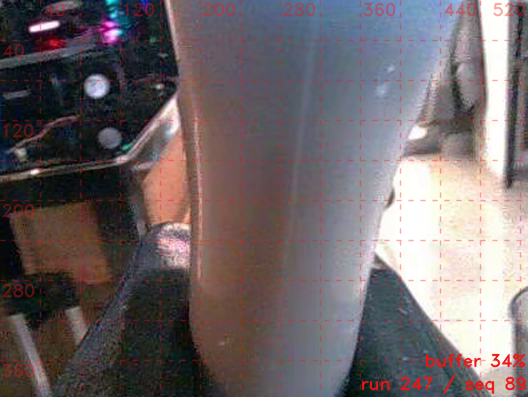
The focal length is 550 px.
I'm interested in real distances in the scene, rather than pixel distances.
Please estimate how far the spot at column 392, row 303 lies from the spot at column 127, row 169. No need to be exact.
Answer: Straight line: 762 millimetres.
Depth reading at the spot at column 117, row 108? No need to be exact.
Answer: Approximately 1080 millimetres.
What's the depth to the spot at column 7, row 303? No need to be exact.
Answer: Looks like 923 millimetres.
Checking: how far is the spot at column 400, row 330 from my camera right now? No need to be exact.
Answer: 69 millimetres or so.
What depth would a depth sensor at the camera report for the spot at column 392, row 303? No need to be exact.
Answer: About 73 millimetres from the camera.
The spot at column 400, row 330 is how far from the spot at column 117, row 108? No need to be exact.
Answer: I get 1076 millimetres.
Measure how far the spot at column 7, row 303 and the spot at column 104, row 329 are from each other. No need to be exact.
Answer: They're about 975 millimetres apart.
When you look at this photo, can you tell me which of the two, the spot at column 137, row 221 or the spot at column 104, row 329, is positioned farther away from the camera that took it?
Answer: The spot at column 137, row 221, by depth.
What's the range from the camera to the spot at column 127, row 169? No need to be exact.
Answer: The spot at column 127, row 169 sits about 801 millimetres away.
